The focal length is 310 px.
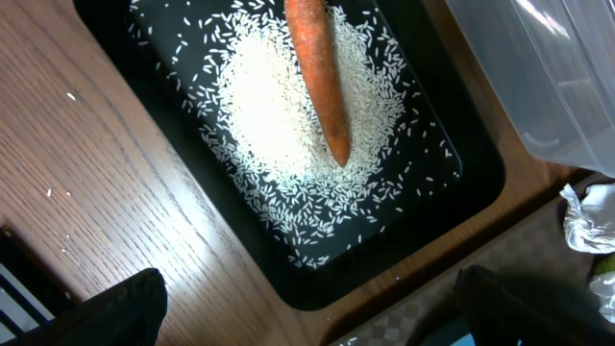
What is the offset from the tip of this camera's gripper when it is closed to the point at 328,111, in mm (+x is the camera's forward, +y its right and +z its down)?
(130, 14, -79)

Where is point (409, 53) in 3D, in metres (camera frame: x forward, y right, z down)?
(0.235, 0.075, -0.091)

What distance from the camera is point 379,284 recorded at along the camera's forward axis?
27.4 cm

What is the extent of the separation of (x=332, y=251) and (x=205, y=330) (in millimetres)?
133

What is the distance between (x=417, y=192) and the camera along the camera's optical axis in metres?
0.259

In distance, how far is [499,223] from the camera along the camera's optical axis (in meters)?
0.271

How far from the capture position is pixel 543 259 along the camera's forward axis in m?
0.277

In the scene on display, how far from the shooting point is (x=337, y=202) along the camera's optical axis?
25.5cm

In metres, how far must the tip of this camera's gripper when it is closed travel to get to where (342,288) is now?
0.149

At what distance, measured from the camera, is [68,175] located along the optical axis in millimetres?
240

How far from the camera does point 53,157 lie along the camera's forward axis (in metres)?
0.237

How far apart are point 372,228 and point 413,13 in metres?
0.164

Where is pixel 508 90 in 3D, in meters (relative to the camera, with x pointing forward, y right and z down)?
(0.232, 0.149, -0.062)

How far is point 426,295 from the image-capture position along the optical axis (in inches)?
10.65

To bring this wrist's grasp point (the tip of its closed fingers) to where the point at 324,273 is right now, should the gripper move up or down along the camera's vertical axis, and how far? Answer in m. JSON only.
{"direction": "down", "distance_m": 0.049}

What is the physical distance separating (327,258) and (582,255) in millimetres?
232

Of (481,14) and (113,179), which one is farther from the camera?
(113,179)

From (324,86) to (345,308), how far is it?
0.625 feet

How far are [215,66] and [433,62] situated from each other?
0.159m

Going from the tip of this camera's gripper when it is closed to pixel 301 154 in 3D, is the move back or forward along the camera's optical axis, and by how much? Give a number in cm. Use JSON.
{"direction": "forward", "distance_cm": 15.1}

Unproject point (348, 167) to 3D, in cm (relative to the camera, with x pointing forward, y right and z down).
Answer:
(25.0, 3.0, -0.5)

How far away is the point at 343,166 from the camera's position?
24.3 cm

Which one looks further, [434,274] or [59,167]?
[434,274]

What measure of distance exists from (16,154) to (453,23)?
1.144 feet

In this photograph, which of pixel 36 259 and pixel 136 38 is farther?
pixel 36 259
